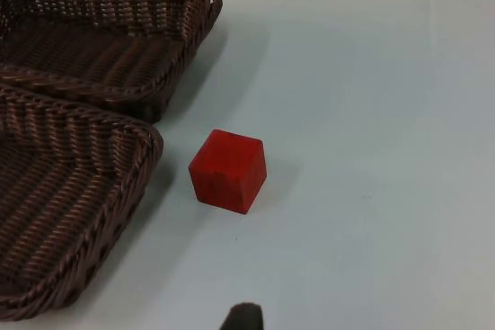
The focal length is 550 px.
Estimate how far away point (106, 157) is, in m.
0.50
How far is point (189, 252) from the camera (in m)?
0.47
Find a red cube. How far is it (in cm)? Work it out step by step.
Position in the image: (228, 171)
Opposite edges: (217, 206), (238, 135)
Size in pixels = sqrt((238 - 217)**2 + (206 - 135)**2) = 74 px
True size ~ 6.6 cm
Distance = focal length * true size / size in pixels = 550 * 6.6 / 74 = 49.1 cm
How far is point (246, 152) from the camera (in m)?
0.47
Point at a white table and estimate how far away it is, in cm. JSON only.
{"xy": [431, 138], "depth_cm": 53.5}
